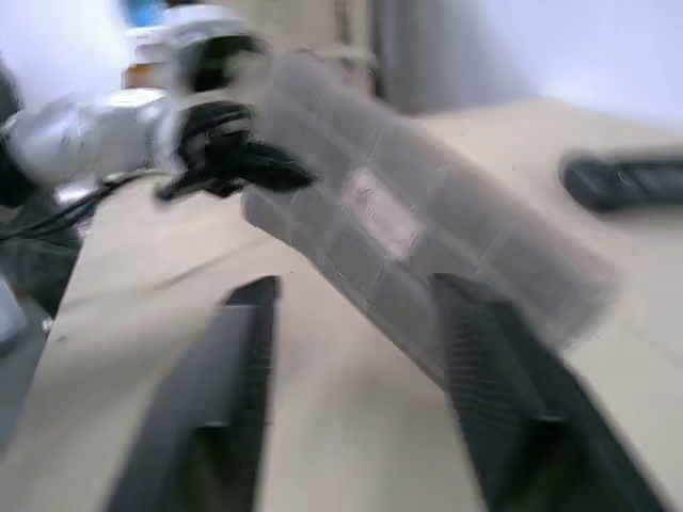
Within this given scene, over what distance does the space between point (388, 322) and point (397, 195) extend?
6.7cm

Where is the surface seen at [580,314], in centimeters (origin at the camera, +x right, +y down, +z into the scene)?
(9.3, 2.2, 15.8)

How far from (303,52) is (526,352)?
0.221 m

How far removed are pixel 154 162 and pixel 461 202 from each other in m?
0.250

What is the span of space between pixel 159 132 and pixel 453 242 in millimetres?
222

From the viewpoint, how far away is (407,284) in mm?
212

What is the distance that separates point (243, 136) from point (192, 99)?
4.7cm

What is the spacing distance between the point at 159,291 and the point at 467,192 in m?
0.305

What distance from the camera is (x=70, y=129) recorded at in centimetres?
30.6

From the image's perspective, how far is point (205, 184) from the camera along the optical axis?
277mm

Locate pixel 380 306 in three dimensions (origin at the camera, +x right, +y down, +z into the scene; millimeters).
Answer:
(25, 27, 226)

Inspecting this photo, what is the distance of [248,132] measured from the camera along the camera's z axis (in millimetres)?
264

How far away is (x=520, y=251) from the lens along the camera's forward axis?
17.1 centimetres

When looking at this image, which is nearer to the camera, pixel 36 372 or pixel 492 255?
pixel 492 255

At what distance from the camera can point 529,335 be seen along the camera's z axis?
0.232ft

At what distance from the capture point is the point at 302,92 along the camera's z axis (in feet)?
0.785

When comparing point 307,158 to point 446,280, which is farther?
point 307,158

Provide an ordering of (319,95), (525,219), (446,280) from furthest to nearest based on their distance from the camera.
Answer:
(319,95)
(525,219)
(446,280)

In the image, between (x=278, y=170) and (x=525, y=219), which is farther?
(x=278, y=170)

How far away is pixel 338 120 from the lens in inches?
9.03

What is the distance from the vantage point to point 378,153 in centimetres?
20.8

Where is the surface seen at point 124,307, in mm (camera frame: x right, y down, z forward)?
(-186, 46, 372)

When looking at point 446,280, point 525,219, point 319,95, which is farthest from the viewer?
point 319,95
